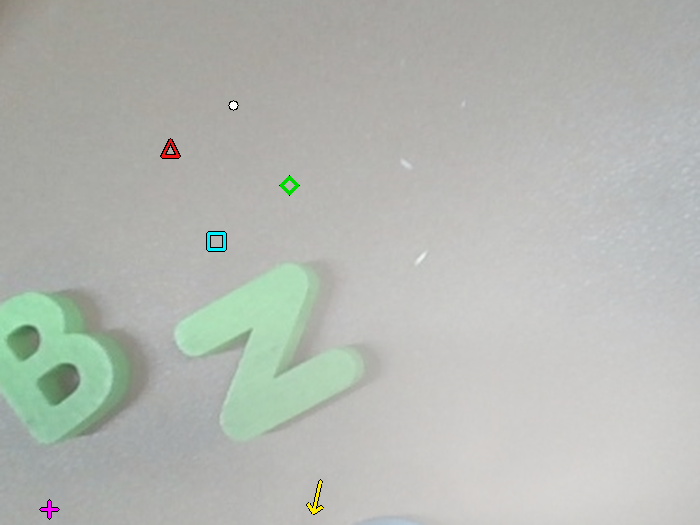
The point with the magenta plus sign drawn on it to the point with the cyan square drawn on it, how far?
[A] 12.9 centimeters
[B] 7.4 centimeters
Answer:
B
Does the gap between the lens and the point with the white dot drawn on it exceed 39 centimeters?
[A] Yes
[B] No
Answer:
B
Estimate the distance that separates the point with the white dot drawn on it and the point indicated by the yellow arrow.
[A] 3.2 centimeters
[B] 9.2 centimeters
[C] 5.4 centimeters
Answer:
B
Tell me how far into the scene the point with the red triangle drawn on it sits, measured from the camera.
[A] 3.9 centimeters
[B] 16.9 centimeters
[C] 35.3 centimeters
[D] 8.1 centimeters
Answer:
B
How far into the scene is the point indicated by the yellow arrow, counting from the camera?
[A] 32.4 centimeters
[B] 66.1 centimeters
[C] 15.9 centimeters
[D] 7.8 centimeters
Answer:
C
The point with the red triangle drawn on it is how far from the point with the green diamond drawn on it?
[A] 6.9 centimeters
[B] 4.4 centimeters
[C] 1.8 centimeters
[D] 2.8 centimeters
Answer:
D
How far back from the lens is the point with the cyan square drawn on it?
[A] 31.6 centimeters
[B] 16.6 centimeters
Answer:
B
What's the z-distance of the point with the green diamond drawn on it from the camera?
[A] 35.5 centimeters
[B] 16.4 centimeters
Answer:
B
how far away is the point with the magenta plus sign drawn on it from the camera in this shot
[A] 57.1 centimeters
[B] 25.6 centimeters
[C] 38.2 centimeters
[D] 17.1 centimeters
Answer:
D
